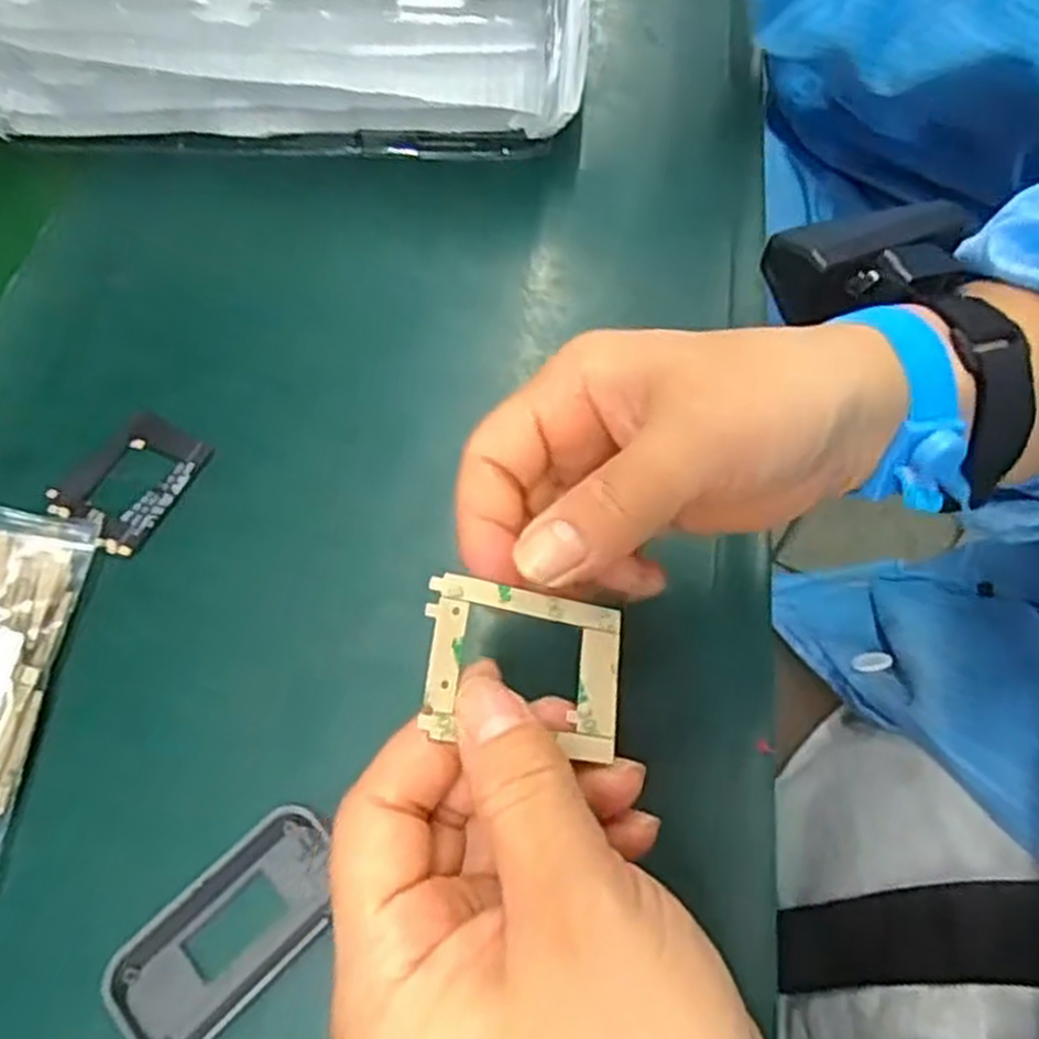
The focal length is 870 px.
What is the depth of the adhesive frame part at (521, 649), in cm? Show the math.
Edges: (426, 668), (619, 668)
True size ≈ 4.9 cm
Size in the image = 619 - 426 = 193 px
Distance = focal length · true size / size in the image = 870 · 4.9 / 193 = 22.1 cm
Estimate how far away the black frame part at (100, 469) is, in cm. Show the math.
Edges: (195, 437), (103, 551)
True size ≈ 6.1 cm
Size in the image = √((195 - 103)² + (551 - 437)²) = 146 px
Distance = focal length · true size / size in the image = 870 · 6.1 / 146 = 36.3 cm
